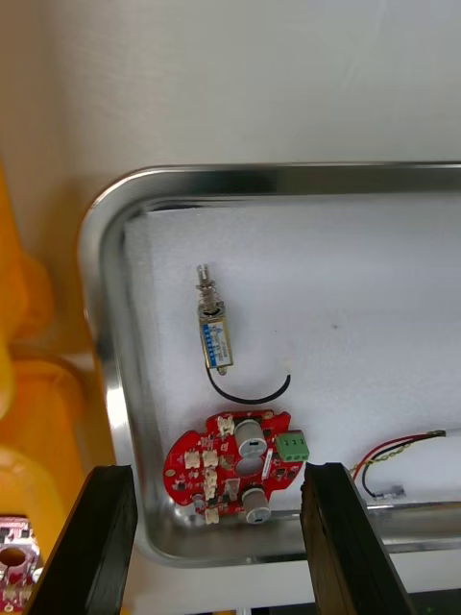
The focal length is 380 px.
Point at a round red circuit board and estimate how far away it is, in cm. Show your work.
Position in the image: (184, 473)
Opposite edges: (164, 479), (277, 451)
Span in the image = sqrt((277 - 164)**2 + (479 - 451)**2) = 116 px
True span ~ 7.1 cm
Depth = focal length * true span / span in the image = 380 * 7.1 / 116 = 23.3 cm
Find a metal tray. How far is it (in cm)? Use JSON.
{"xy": [162, 530], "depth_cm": 24.8}
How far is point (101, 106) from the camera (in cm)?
15.5
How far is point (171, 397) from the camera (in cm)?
21.8
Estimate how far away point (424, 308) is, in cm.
20.4
